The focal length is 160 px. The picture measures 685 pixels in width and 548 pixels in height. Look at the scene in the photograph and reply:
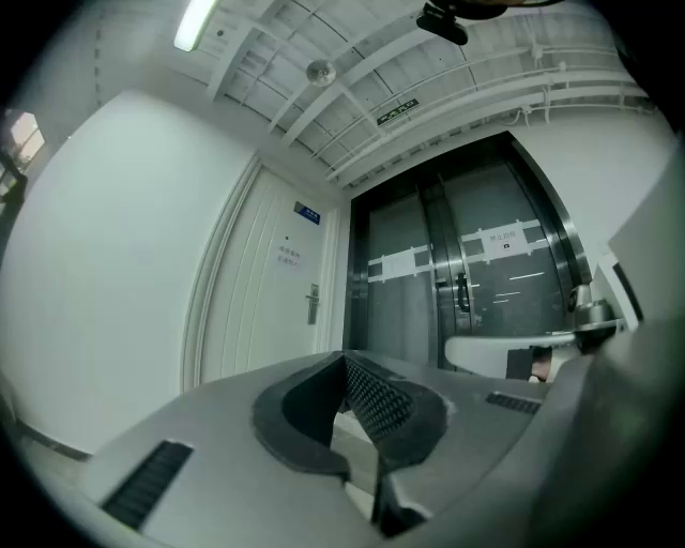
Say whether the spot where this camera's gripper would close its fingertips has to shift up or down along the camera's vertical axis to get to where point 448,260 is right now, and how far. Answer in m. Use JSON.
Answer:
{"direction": "up", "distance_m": 0.144}

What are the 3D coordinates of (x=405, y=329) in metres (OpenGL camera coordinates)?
(0.519, -0.479, -1.261)

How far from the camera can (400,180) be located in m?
1.615

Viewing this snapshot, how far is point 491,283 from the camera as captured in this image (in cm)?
89.0

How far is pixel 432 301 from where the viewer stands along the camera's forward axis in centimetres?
113.5

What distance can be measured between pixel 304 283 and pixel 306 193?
916 millimetres

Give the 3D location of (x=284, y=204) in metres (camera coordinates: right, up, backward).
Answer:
(-0.522, 0.596, -1.326)

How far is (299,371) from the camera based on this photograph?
3.02 inches

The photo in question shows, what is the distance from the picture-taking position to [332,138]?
1.482 metres

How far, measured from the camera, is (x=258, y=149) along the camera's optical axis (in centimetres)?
113.0

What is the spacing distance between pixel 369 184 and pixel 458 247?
4.530ft

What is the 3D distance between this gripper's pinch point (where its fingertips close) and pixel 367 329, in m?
1.506

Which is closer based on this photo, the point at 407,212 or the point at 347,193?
the point at 407,212

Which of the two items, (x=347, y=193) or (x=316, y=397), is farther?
(x=347, y=193)

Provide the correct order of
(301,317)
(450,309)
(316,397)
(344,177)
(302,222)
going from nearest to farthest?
(316,397) → (450,309) → (301,317) → (302,222) → (344,177)

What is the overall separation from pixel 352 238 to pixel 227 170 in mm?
1393

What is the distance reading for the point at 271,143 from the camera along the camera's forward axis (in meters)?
1.258

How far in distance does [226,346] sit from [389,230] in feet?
5.747

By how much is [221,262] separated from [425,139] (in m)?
2.035

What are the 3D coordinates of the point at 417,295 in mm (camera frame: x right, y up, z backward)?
(626, -201, -1271)

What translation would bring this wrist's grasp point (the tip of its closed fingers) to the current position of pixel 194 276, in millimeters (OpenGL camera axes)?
(-862, 26, -625)

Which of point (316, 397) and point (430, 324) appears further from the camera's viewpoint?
point (430, 324)

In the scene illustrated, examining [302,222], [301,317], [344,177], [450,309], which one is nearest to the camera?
[450,309]

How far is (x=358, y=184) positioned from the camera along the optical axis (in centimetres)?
210.7

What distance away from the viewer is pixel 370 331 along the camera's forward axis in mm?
1484

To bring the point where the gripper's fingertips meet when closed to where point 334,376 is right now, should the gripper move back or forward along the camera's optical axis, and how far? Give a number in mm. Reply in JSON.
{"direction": "back", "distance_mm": 20}

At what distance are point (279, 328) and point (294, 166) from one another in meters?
1.527
